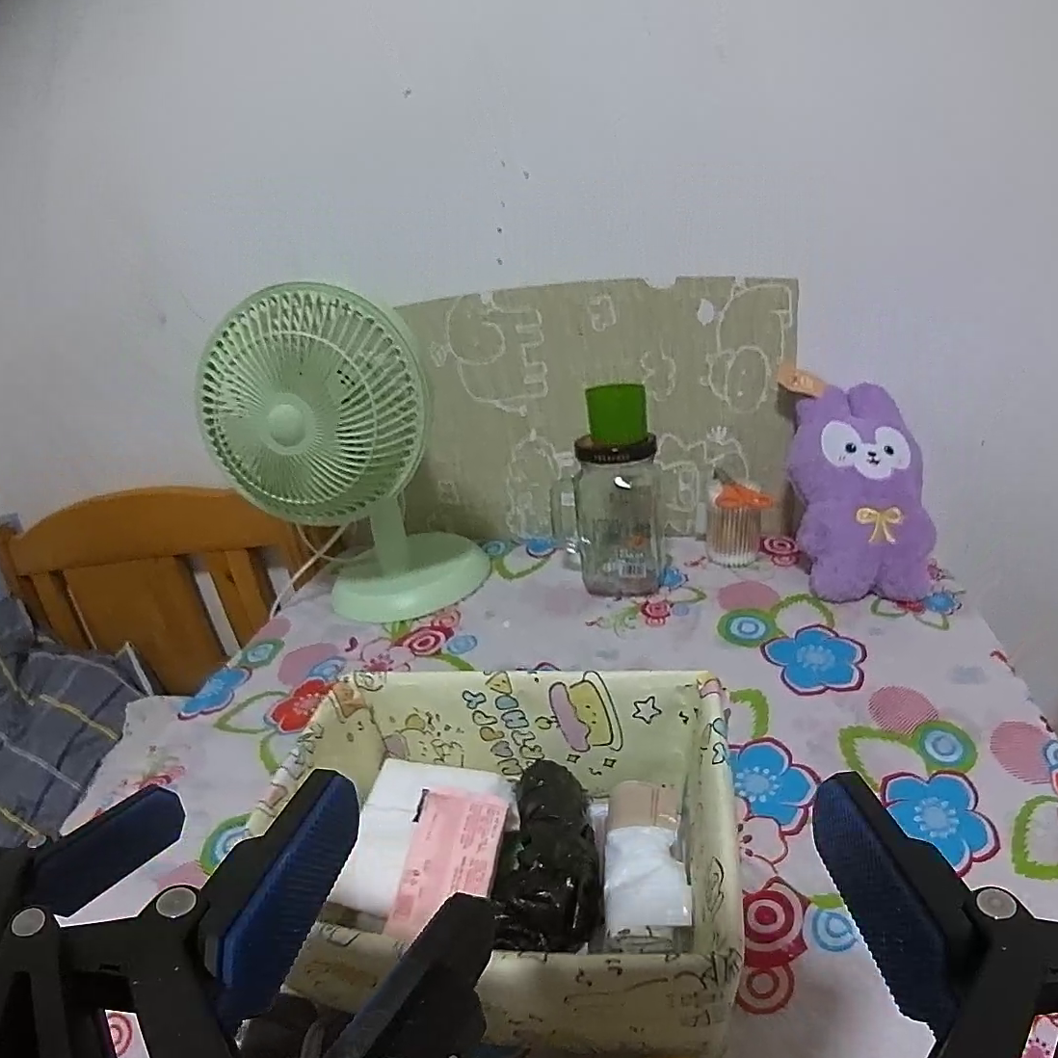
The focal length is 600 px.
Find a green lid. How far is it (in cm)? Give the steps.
Location: (618, 407)
Opposite edges: (587, 417), (646, 411)
Apparent size = √((646 - 587)² + (417 - 411)²) = 59 px
Physical size ≈ 5.0 cm
Distance from the camera = focal length · physical size / apparent size = 600 · 5.0 / 59 = 50.8 cm
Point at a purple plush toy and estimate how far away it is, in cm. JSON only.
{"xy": [854, 459], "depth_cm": 49.2}
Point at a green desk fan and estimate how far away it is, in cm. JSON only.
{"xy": [312, 389], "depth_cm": 39.6}
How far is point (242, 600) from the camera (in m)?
0.767
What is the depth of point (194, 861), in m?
0.302
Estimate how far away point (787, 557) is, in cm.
58.9
